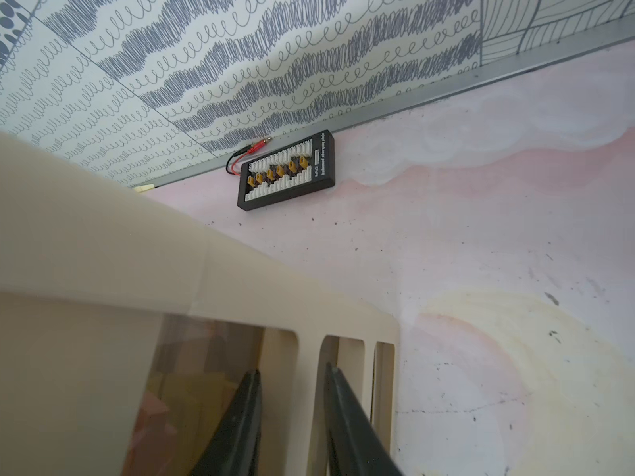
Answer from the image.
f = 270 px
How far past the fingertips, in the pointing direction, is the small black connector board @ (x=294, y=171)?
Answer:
About 10.8 in.
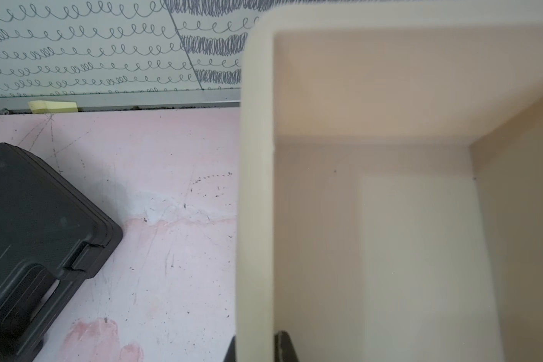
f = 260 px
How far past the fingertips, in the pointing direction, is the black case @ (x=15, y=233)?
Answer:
About 7.3 in.
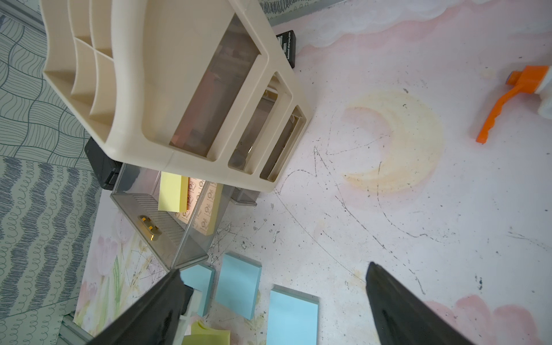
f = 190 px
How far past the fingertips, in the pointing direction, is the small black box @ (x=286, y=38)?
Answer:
About 15.1 in.
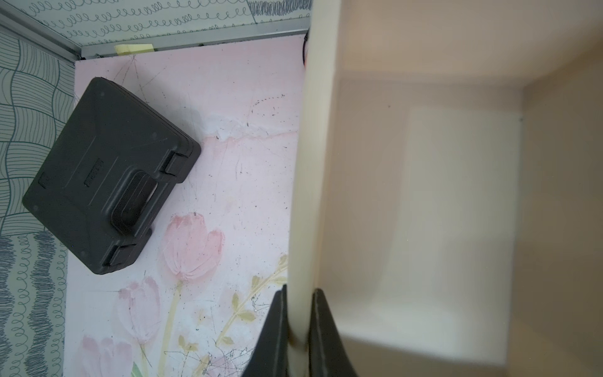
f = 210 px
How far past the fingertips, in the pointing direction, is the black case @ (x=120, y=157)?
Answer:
About 9.1 in.
